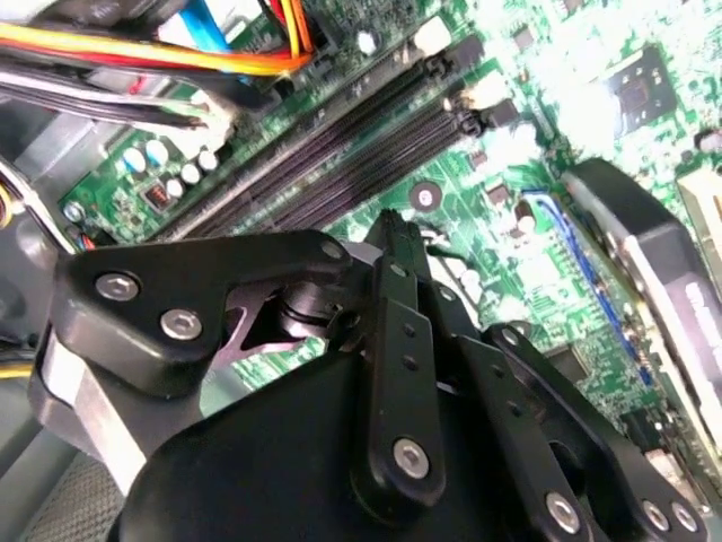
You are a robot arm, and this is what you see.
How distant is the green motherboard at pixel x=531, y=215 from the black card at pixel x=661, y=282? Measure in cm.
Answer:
about 6.3 cm
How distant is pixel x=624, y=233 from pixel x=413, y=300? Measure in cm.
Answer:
about 4.9 cm
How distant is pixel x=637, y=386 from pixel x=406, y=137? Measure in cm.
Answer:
about 15.9 cm
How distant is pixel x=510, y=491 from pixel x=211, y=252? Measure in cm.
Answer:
about 6.9 cm
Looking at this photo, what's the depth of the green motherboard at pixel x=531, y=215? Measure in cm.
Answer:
about 15.4 cm
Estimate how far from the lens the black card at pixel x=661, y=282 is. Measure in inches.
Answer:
about 3.8 in
